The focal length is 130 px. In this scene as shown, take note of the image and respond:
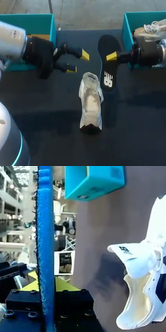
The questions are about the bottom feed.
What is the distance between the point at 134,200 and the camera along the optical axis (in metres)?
0.371

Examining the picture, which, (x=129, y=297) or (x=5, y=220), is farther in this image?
(x=5, y=220)

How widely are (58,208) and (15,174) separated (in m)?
5.281

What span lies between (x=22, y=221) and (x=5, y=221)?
3.219 ft

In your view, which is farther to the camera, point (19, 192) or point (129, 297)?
point (19, 192)

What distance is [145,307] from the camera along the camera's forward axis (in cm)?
24.8

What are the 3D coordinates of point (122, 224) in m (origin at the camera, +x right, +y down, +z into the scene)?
(0.143, -0.083, 0.445)

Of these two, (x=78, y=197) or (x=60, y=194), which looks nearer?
(x=78, y=197)

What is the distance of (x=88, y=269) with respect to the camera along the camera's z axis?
2.429 feet

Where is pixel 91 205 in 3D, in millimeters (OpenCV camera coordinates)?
(56, -238, 688)

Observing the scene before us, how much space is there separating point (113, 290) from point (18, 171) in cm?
759.5

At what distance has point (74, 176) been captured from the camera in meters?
0.682

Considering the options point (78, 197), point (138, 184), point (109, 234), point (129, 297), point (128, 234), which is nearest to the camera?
point (129, 297)

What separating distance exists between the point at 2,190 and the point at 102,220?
749.2 centimetres

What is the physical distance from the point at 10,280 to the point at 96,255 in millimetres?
449

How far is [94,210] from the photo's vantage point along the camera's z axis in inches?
26.02

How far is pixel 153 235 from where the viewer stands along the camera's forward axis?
223 millimetres

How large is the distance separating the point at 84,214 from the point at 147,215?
52.3 cm

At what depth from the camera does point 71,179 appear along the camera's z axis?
681 millimetres

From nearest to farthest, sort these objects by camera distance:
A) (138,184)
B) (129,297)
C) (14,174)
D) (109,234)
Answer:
(129,297) → (138,184) → (109,234) → (14,174)

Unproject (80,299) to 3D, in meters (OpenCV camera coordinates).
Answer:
(0.000, 0.033, 0.080)

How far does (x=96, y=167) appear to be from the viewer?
34.9cm

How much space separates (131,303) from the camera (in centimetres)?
26.6
